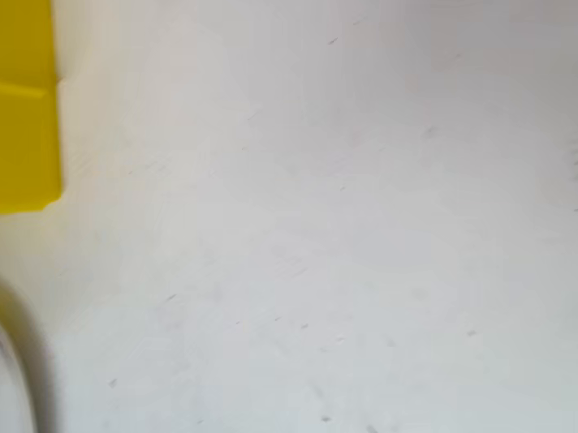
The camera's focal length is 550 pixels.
Query: Checking: how far is the surface at (360, 115) from the surface at (398, 173)?
Result: 3.1 centimetres
Query: Camera distance of the surface at (398, 173)?
Result: 22.8 centimetres
Query: Which is at a greater distance from the camera, the surface at (306, 364) or the surface at (537, 427)?
Result: the surface at (306, 364)
Query: What is the direct line distance between the surface at (306, 364) and the surface at (537, 427)?
Result: 10.4 centimetres
Query: depth of the surface at (391, 51)
Result: 22.8 centimetres
Query: Next, the distance between the surface at (391, 51) and the surface at (200, 73).
Result: 11.3 centimetres
